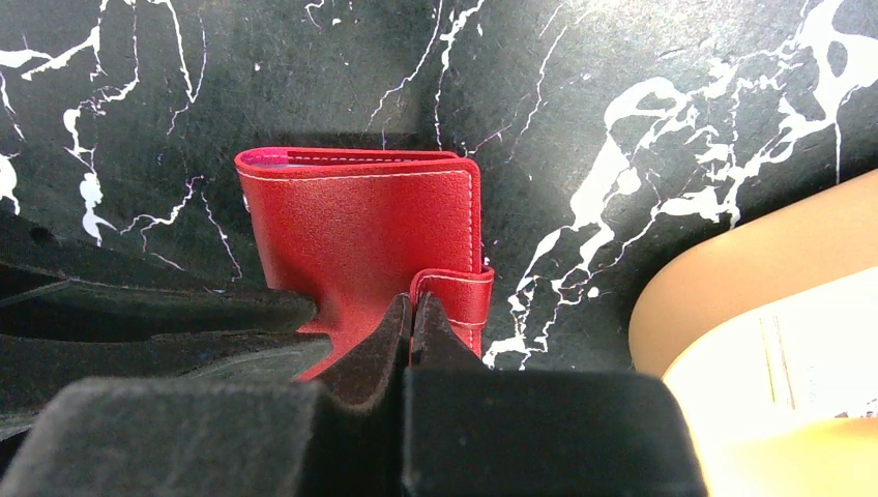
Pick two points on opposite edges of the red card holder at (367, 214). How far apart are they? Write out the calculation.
Real size ≈ 7.7 cm
Edges: (263, 266), (480, 237)
Size in the image = √((480 − 263)² + (266 − 237)²) = 219 px
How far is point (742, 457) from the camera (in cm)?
17.1
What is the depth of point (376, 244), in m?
0.146
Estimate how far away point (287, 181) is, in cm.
13.6
